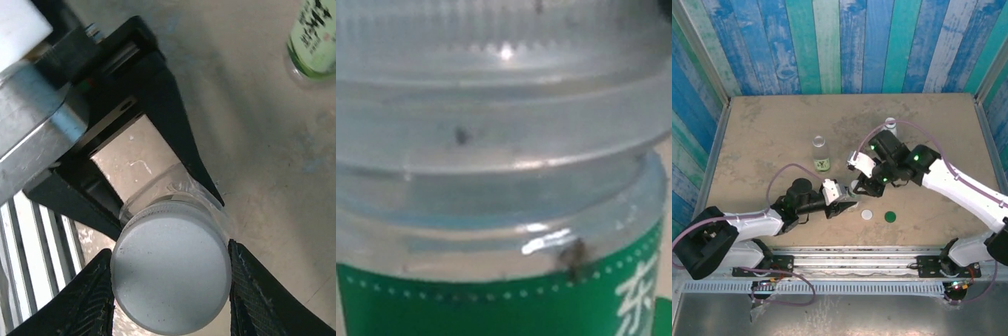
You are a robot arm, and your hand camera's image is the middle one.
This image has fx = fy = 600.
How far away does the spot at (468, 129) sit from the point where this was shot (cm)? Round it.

6 centimeters.

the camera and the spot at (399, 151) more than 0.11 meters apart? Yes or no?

No

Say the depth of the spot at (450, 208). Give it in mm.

Roughly 65 millimeters.

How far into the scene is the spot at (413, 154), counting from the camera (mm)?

It's 64 millimeters away.

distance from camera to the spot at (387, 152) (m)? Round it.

About 0.06 meters from the camera.

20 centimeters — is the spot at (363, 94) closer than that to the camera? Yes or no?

Yes

